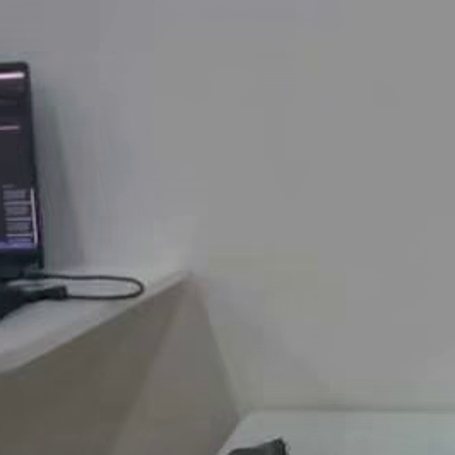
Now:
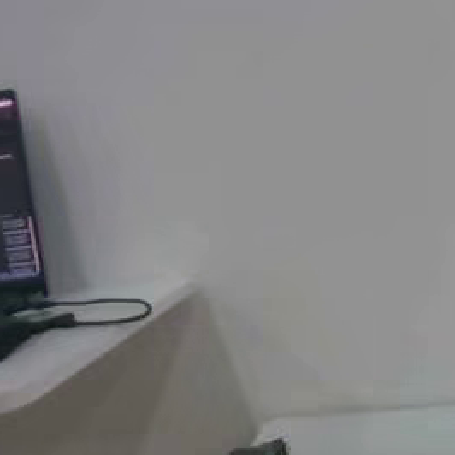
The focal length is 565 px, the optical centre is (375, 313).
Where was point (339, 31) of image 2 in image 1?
[352, 33]
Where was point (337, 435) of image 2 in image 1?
[318, 430]
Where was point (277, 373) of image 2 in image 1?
[264, 365]
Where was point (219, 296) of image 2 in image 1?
[213, 284]
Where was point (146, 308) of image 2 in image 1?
[139, 288]
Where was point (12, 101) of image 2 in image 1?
[25, 74]
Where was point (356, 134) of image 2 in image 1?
[361, 135]
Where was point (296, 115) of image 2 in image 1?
[304, 111]
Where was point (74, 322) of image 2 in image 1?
[67, 295]
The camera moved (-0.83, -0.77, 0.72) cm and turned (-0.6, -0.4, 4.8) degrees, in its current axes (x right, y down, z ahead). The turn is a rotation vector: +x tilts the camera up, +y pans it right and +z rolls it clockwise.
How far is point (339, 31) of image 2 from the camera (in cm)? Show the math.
Same point in image 1: (352, 33)
Lens distortion: small
Without the rotation = (352, 33) rotated by (0.6, 0.4, -4.8) degrees = (332, 28)
Shift in x = 332 − 339 = -7 px, too small to triangulate
Depth ≈ 64.7 cm
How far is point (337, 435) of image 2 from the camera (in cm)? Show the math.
Same point in image 1: (318, 430)
Lens distortion: small
Without the rotation = (318, 430) rotated by (0.6, 0.4, -4.8) degrees = (332, 428)
Shift in y = 428 − 435 = -7 px, too small to triangulate
Depth ≈ 71.1 cm
